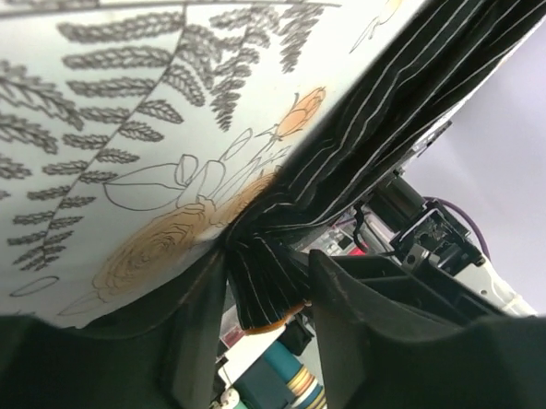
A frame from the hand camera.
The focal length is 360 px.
**Along the viewing direction, how far away is the spot at pixel <493, 237>?**
70.7 cm

**Could you check which is nearer to the camera, the spot at pixel <91, 222> or the spot at pixel <200, 274>?**
the spot at pixel <91, 222>

**Depth reading at the spot at pixel <34, 103>?**
4.1 cm

**camera to the spot at pixel <397, 76> distance pls**
12.0 cm

**Depth estimate for the spot at pixel <339, 111>, please.**
13.0 cm

**Tell me how far into the scene the spot at pixel <503, 383> sits, measured from the camera.**
3.2 cm

